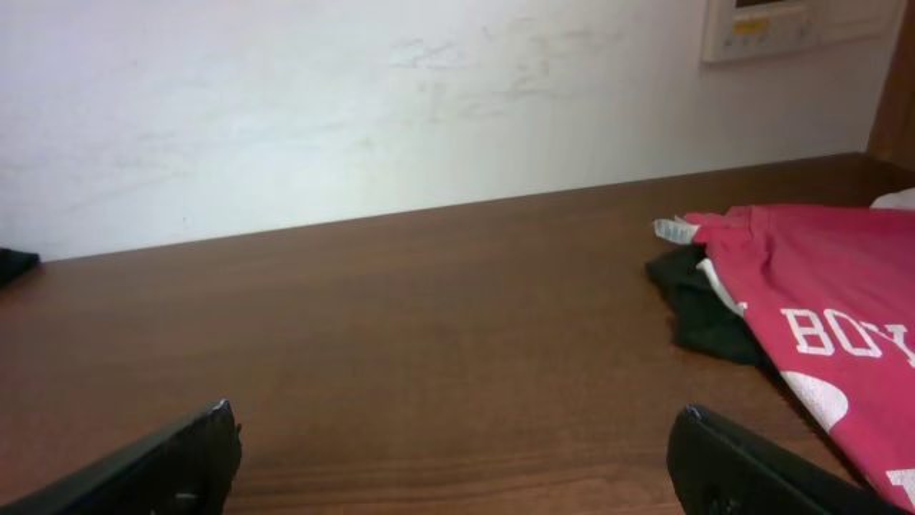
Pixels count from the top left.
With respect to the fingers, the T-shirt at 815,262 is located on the right.
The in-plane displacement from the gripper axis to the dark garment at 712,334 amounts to 0.188 m to the right and 0.121 m down.
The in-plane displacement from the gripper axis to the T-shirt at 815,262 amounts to 0.293 m to the right and 0.088 m down.
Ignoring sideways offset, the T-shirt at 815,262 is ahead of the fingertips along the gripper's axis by 0.269 m.
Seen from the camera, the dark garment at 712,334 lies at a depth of 0.338 m.
